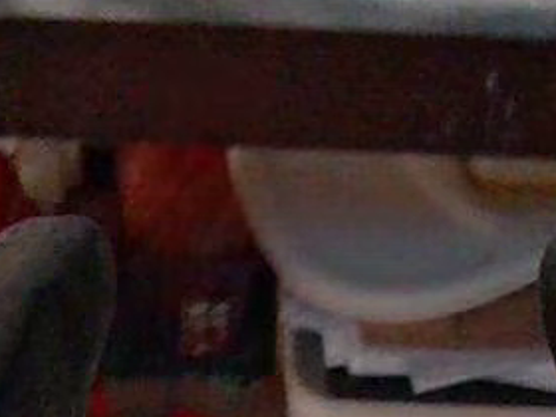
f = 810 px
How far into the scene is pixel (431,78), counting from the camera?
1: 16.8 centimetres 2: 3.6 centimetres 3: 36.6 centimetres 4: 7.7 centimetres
3
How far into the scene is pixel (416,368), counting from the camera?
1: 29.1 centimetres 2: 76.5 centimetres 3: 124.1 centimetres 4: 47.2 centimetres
2
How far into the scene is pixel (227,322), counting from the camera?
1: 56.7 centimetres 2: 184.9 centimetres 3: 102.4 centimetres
3
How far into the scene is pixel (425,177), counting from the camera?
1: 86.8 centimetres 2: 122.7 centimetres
1
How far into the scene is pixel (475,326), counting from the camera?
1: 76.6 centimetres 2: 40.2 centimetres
1
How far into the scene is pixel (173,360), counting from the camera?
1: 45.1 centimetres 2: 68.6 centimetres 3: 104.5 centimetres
3
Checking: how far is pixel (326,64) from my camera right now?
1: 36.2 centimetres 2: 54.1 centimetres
1
